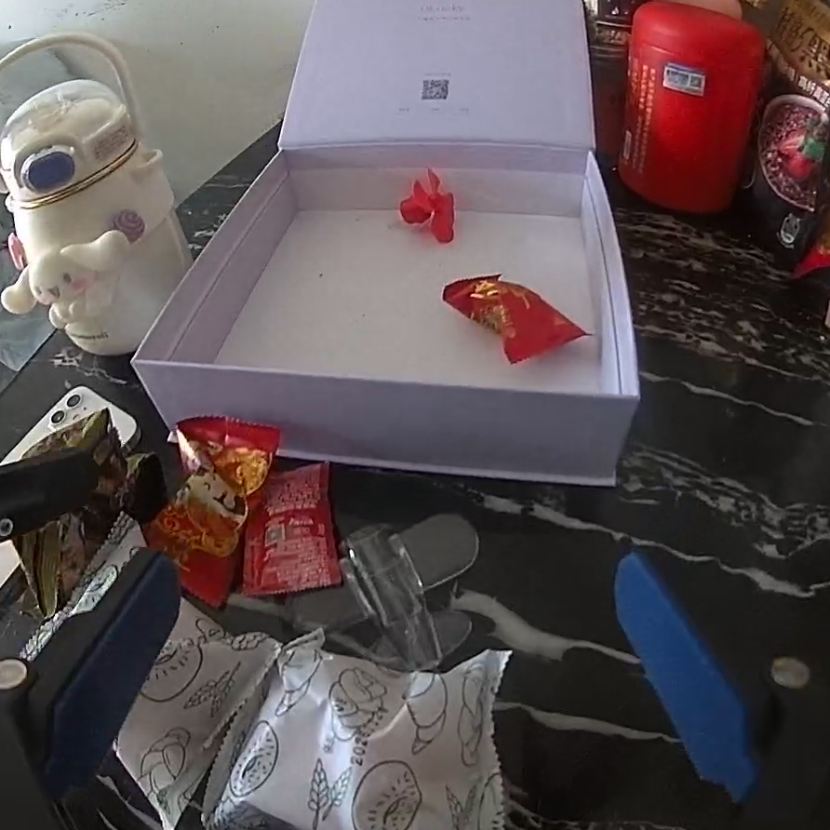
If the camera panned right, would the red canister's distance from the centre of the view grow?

no

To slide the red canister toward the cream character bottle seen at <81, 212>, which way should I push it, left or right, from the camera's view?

left

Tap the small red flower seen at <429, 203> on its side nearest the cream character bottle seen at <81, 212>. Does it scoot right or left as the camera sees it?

right

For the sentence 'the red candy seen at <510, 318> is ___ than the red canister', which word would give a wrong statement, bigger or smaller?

bigger

